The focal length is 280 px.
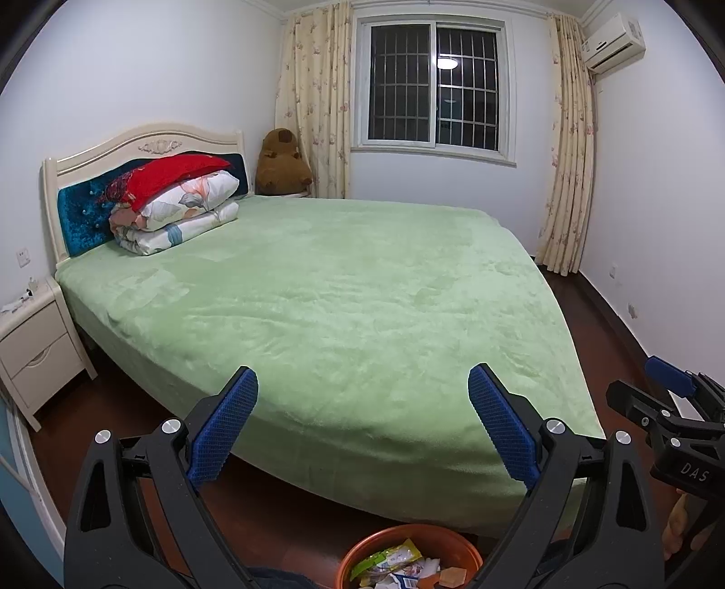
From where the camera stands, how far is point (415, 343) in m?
0.447

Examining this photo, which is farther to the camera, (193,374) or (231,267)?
(231,267)

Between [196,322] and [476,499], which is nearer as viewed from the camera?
[476,499]

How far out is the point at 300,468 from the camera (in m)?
0.393

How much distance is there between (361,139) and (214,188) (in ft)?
5.592

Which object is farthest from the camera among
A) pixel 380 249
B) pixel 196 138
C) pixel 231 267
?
pixel 196 138

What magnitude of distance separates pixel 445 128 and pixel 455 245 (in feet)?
6.565

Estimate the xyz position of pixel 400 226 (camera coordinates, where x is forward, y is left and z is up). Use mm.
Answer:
(1196, -160, 300)

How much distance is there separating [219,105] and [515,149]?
8.330ft

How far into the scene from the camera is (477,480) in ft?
0.915

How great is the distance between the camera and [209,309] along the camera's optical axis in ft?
1.748

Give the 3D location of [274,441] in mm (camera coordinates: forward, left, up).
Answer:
(379, 141, -231)

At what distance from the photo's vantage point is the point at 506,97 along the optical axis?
5.994ft

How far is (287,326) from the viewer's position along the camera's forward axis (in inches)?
19.21

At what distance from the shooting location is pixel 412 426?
306 millimetres

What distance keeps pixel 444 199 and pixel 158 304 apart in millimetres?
2365

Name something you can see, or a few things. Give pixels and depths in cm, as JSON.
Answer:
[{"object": "pale green fleece cover", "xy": [326, 308], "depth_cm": 55.0}]

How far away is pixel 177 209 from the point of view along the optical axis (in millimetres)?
1021
